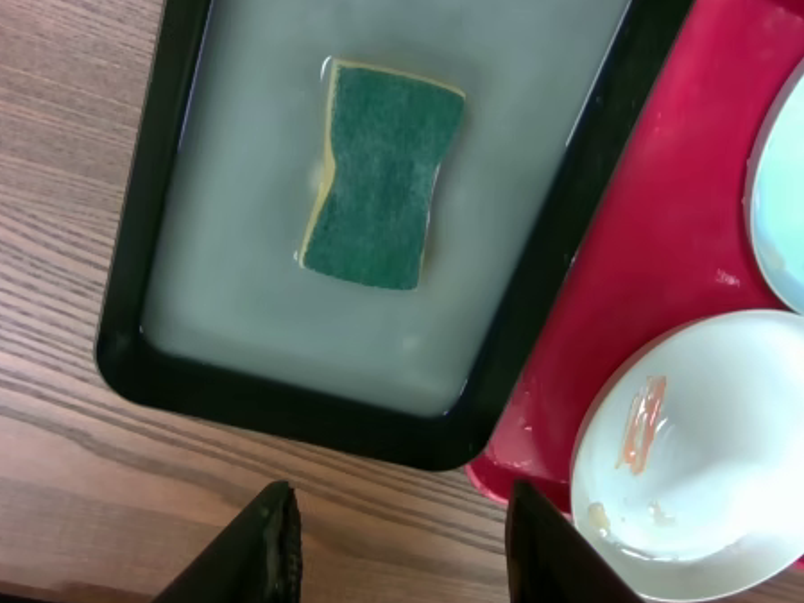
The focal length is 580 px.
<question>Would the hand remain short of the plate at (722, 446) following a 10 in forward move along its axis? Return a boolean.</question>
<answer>false</answer>
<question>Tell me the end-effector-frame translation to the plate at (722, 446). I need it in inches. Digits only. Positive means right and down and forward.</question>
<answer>7.6, 6.2, 8.1</answer>
